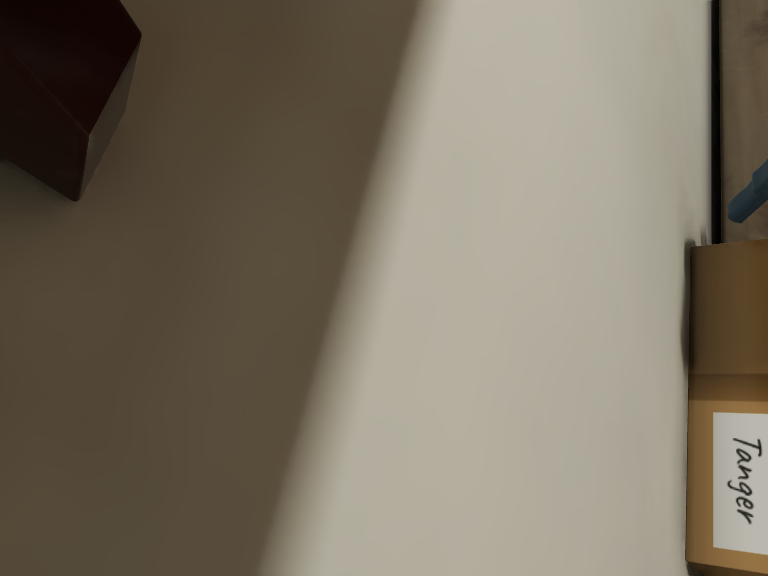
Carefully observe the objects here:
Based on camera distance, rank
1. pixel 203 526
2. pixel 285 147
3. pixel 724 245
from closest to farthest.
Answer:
pixel 203 526 < pixel 285 147 < pixel 724 245

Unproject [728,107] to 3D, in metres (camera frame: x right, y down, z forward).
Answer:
(0.352, -0.184, 0.648)

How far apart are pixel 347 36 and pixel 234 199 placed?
6.2 centimetres

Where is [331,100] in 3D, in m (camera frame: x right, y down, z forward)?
(-0.013, -0.046, 0.156)

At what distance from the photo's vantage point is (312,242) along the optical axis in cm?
14.6

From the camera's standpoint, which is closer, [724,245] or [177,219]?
[177,219]

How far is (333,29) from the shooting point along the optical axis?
0.520 ft

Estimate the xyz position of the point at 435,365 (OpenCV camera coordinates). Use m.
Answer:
(0.015, 0.023, 0.184)

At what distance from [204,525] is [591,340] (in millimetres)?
225

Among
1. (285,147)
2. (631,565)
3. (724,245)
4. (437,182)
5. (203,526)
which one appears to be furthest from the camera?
(724,245)

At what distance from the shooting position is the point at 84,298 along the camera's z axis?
0.101m

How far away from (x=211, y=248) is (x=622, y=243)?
0.287 meters

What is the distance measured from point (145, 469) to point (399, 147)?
0.110m

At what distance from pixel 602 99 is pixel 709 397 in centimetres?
23.8

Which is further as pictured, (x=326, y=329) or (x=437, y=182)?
(x=437, y=182)

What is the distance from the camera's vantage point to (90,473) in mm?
99

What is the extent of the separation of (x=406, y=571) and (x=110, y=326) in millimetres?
104

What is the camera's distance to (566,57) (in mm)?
303

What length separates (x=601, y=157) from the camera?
1.102ft

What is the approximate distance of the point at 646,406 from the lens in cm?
36.8

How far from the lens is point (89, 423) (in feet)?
0.327

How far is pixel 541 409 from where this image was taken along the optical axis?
0.801 feet
